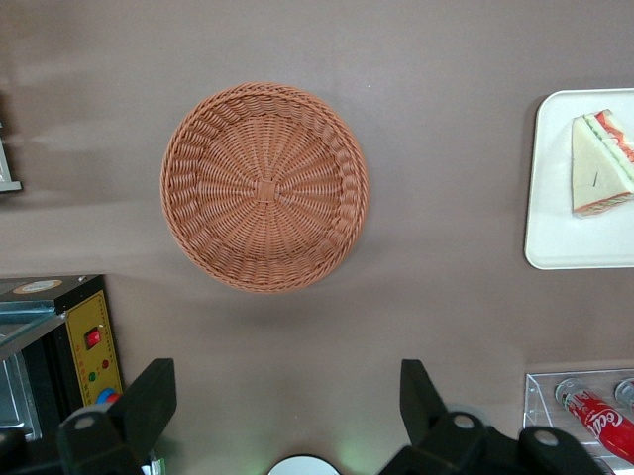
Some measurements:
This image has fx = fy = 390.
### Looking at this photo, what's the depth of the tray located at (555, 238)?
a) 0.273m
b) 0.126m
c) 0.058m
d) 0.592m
d

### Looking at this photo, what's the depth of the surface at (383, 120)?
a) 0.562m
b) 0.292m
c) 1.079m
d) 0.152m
a

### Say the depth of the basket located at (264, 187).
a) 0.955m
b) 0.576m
b

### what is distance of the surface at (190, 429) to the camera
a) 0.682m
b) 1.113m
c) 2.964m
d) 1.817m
a

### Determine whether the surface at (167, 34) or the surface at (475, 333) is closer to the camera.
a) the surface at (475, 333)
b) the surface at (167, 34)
b

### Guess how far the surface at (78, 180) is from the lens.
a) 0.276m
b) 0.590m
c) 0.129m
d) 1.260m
b

